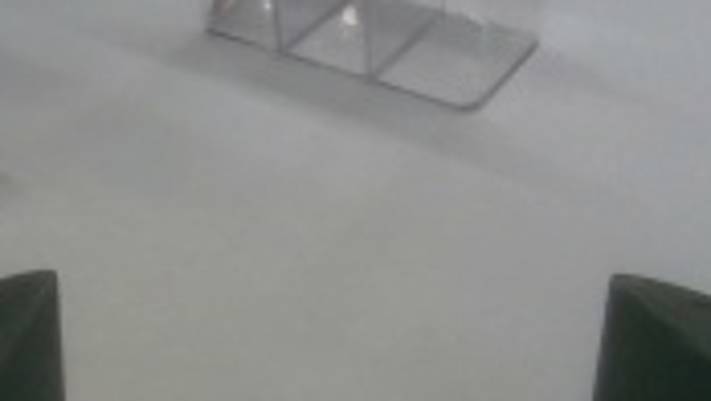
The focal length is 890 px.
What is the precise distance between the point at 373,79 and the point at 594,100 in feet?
0.257

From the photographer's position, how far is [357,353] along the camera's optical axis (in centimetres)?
24.3

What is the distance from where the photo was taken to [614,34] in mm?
362

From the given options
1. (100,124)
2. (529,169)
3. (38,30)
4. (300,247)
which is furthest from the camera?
(38,30)

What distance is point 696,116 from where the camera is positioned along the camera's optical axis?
32.1cm

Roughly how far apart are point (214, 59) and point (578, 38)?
14.2 cm

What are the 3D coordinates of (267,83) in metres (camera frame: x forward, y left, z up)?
(0.345, 0.035, 0.044)

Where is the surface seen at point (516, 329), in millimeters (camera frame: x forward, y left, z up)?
(249, -43, -36)

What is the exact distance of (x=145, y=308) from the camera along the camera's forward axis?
0.257 meters

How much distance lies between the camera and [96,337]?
0.816ft

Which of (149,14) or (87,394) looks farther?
(149,14)

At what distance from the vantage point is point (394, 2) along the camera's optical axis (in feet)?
1.024

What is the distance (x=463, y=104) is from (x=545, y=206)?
0.056 meters

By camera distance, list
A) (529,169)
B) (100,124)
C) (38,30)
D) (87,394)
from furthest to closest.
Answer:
(38,30) > (100,124) > (529,169) > (87,394)

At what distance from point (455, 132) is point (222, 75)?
0.097m

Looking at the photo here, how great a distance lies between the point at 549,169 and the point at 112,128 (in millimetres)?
156

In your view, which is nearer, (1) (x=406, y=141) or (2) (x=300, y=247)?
(2) (x=300, y=247)

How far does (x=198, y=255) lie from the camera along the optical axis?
10.77 inches

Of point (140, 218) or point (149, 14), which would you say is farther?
point (149, 14)

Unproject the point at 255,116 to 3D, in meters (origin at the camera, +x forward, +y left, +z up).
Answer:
(0.330, 0.038, 0.031)

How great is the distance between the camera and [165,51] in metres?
0.367

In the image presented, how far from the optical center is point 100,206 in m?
0.293

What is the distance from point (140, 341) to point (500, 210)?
11.8cm
